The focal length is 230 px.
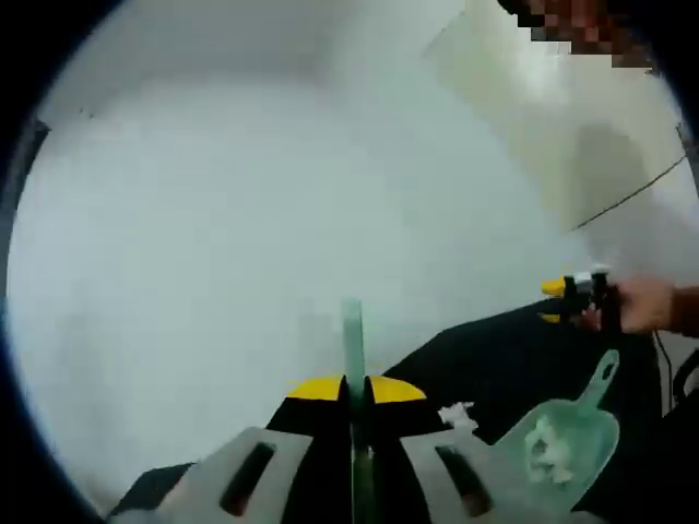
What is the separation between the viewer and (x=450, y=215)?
743mm

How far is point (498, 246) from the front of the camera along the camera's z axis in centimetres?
62.2

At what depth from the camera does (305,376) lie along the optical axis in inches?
22.90

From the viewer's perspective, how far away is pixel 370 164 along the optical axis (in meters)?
0.98

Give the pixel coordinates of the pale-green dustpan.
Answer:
(557, 436)

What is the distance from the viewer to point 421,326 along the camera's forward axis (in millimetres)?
821

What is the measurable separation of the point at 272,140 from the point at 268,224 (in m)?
0.40

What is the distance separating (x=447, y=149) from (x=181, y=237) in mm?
884

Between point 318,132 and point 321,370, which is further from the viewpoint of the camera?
point 318,132

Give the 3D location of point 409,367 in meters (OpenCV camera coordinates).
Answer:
(0.156, 0.292, 0.635)

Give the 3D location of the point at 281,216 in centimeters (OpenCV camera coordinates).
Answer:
(-24.2, -16.9, 70.3)

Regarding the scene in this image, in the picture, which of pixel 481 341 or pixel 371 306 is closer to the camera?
pixel 481 341

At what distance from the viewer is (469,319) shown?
786mm

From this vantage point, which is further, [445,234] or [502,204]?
[445,234]

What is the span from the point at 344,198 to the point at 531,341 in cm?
76.2

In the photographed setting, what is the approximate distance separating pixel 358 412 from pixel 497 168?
28.10 inches

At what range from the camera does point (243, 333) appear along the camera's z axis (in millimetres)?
543

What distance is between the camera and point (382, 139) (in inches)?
34.59
